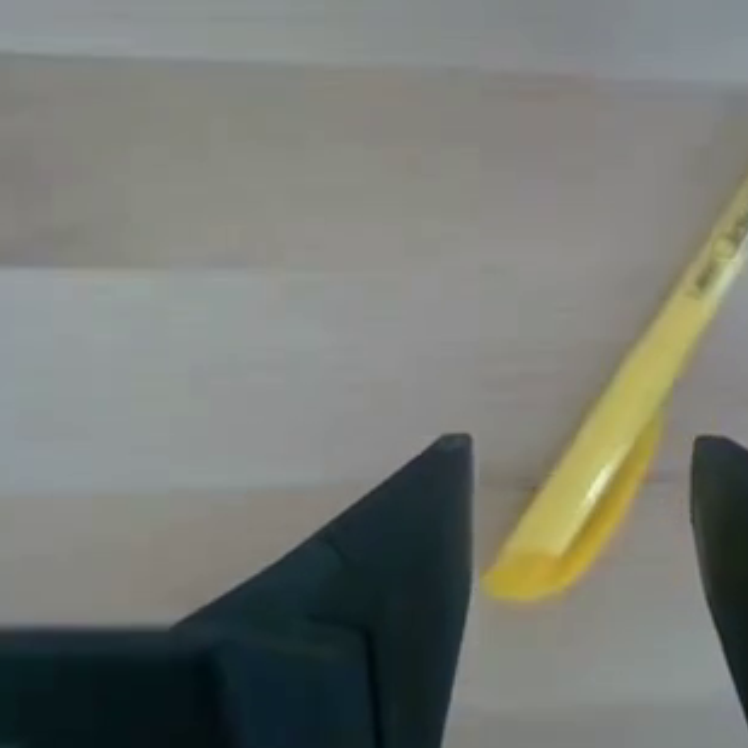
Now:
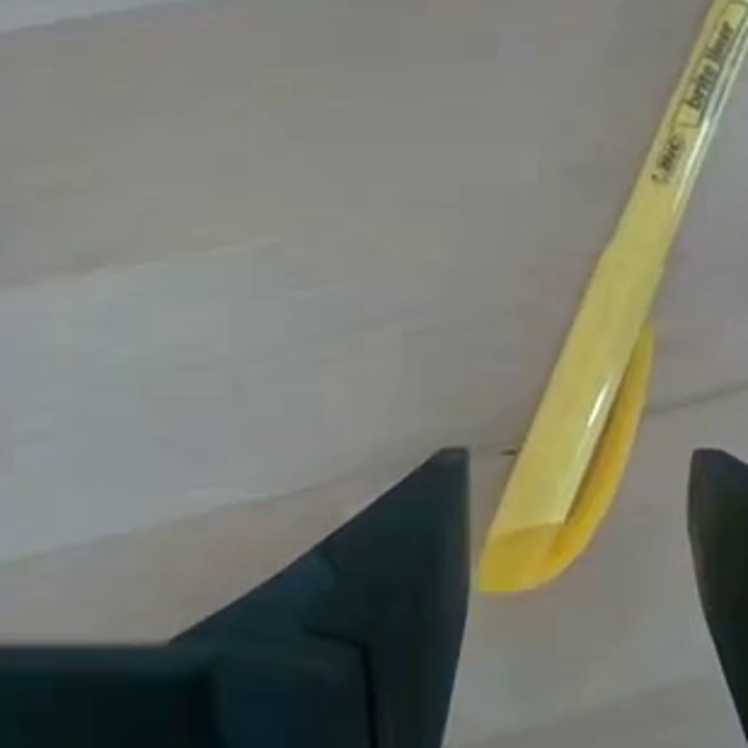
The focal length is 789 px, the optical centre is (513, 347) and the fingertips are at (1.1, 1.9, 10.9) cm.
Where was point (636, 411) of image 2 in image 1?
[637, 477]
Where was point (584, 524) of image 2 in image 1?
[582, 557]
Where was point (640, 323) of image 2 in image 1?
[655, 406]
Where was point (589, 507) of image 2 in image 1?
[588, 544]
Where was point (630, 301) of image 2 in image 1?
[651, 386]
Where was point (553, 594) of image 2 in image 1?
[550, 613]
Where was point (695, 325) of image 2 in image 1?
[700, 415]
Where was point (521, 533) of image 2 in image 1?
[528, 556]
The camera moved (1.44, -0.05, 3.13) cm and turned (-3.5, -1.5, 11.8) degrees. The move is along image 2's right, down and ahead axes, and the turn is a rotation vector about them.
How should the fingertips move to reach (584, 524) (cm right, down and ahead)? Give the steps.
Same point in image 1: (582, 557)
Lens distortion: small
With the camera's turn undone = (582, 557) rotated by (3.5, 1.5, -11.8) degrees = (638, 487)
Disparity in x = 638 - 584 = 54 px
Pixels from centre = 638 - 513 = 125 px
Depth = (focal length · move right - pixels from centre · move ahead) / disparity = (789 · 1.44 - 125 · 3.13) / 54 = (1136.16 - 391.25) / 54 = 744.91 / 54 = 13.8 cm
Right of the camera = (x - centre x) · depth / focal length = (584 - 513) · 13.8 / 789 = 1.2 cm
Down from the camera = (y - centre y) · depth / focal length = (524 - 347) · 13.8 / 789 = 3.1 cm
Offset = (right, down, depth) - fingertips = (1.2, 3.1, 13.8) - (1.1, 1.9, 10.9) = (0.1, 1.2, 2.9) cm
If I closed now, would that point be between the fingertips? no
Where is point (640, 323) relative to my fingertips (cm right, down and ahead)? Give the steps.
Same point in image 1: (655, 406)
Lens distortion: small
With the camera's turn undone = (655, 406) rotated by (3.5, 1.5, -11.8) degrees = (680, 326)
Disparity in x = 680 - 640 = 40 px
Pixels from centre = 680 - 513 = 167 px
Depth = (focal length · move right - pixels from centre · move ahead) / disparity = (789 · 1.44 - 167 · 3.13) / 40 = (1136.16 - 522.71) / 40 = 613.45 / 40 = 15.3 cm
Right of the camera = (x - centre x) · depth / focal length = (640 - 513) · 15.3 / 789 = 2.5 cm
Down from the camera = (y - centre y) · depth / focal length = (323 - 347) · 15.3 / 789 = -0.5 cm
Offset = (right, down, depth) - fingertips = (2.5, -0.5, 15.3) - (1.1, 1.9, 10.9) = (1.4, -2.4, 4.4) cm
If I closed now, would that point be between the fingertips? no
